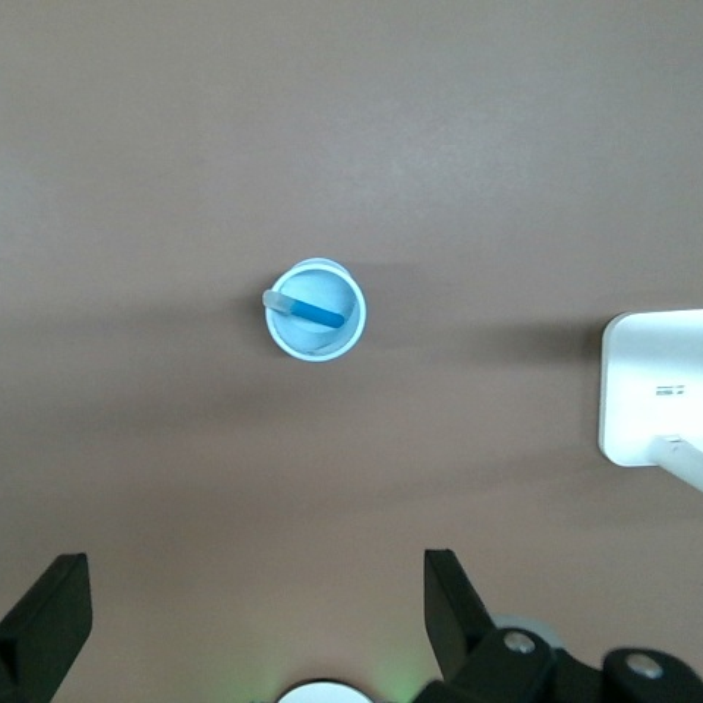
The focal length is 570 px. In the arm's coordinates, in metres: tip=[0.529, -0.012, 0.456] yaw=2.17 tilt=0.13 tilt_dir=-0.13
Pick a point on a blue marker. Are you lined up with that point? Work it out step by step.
Blue marker: at (312, 311)
Where the gripper would land: (315, 324)
Error right in the picture: about -0.002 m
Error up in the picture: about 0.016 m
Picture right, in the arm's axes = (cos(yaw), sin(yaw)) = (cos(2.17), sin(2.17)) = (-0.564, 0.826)
Picture up, in the arm's axes = (-sin(yaw), cos(yaw)) = (-0.826, -0.564)
Move = error right * picture right + error up * picture up = -0.002 * (-0.564, 0.826) + 0.016 * (-0.826, -0.564) = (-0.012, -0.011) m
New position = tip + move = (0.529, -0.012) + (-0.012, -0.011) = (0.517, -0.023) m
Distance to move = sqrt((-0.012)^2 + (-0.011)^2) = 0.016 m
Lined up (within 0.02 m)? 0.016 < 0.02, so yes
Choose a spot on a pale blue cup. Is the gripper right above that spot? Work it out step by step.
Pale blue cup: at (340, 336)
Where the gripper would land: (315, 324)
Error right in the picture: about 0.025 m
Error up in the picture: about -0.009 m
Picture right, in the arm's axes = (cos(yaw), sin(yaw)) = (cos(2.17), sin(2.17)) = (-0.564, 0.826)
Picture up, in the arm's axes = (-sin(yaw), cos(yaw)) = (-0.826, -0.564)
Move = error right * picture right + error up * picture up = 0.025 * (-0.564, 0.826) + (-0.009) * (-0.826, -0.564) = (-0.007, 0.026) m
New position = tip + move = (0.529, -0.012) + (-0.007, 0.026) = (0.522, 0.014) m
Distance to move = sqrt((-0.007)^2 + 0.026^2) = 0.027 m
Lined up (within 0.02 m)? 0.027 >= 0.02, so no
